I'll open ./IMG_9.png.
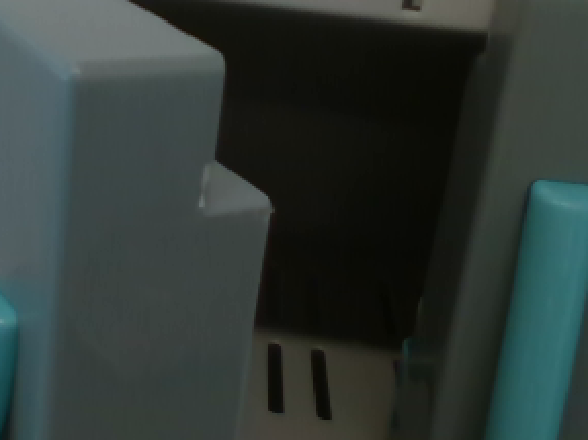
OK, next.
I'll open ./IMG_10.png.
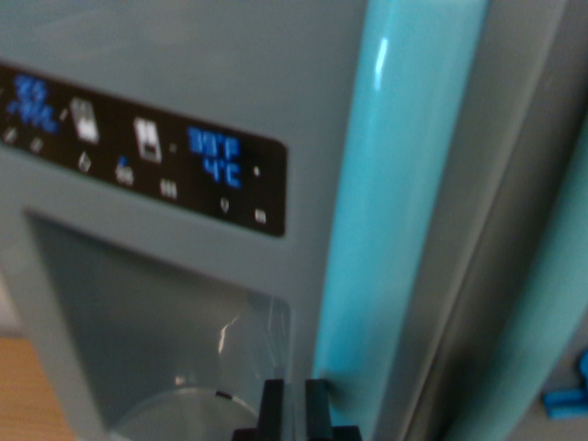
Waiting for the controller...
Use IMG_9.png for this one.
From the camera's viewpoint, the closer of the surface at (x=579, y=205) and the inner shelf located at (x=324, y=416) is the surface at (x=579, y=205).
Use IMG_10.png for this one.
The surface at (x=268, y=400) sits 13.5 cm from the camera.
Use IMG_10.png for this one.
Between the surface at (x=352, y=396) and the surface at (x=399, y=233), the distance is 5.3 cm.
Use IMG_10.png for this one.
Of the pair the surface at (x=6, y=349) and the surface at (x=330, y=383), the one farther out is the surface at (x=6, y=349).
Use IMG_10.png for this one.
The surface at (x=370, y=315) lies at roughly 13.9 cm from the camera.
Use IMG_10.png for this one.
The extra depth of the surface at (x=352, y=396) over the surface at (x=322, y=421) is 3.4 cm.
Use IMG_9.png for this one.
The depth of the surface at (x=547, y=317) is 33.6 cm.
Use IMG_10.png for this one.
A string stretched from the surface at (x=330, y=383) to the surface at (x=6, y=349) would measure 48.4 cm.
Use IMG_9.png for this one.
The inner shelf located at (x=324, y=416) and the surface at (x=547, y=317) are 14.9 cm apart.
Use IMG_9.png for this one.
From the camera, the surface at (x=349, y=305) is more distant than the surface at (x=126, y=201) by 33.6 cm.
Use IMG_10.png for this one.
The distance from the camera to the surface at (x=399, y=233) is 12.7 cm.
